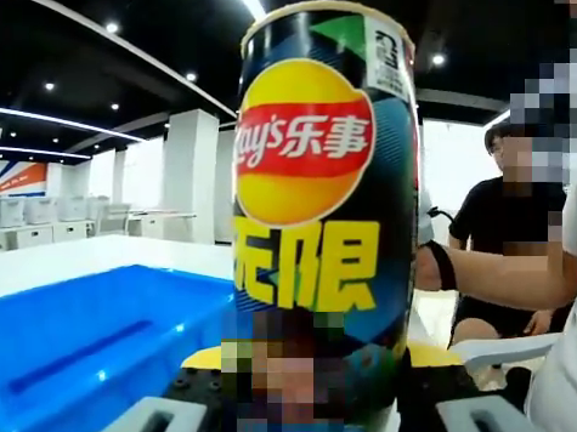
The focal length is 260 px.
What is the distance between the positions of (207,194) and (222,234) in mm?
1152

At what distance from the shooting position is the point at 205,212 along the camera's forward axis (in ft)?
13.885

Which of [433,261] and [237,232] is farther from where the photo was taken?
[433,261]

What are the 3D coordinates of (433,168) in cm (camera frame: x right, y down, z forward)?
(254.9, -88.5, 399.6)

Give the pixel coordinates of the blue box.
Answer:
(95,346)

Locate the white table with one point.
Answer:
[33, 262]

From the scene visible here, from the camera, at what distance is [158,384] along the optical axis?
0.099 metres

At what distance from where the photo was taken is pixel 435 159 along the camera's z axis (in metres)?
3.984

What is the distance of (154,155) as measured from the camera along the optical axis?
16.296 feet

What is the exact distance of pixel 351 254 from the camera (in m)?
0.061

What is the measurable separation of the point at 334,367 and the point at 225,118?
5.345m

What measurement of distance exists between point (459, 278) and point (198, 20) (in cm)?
316.6

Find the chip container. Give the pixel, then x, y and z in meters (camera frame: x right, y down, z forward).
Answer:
[323, 244], at (0.008, 0.007, 0.061)

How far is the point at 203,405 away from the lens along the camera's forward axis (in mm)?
60

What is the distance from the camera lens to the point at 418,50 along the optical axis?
92.19 inches

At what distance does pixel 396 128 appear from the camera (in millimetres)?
64

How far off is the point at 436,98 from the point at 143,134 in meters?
5.863

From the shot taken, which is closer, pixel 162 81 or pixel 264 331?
pixel 264 331

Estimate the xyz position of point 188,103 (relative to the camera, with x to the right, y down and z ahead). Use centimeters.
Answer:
(-185.3, -201.4, 408.8)
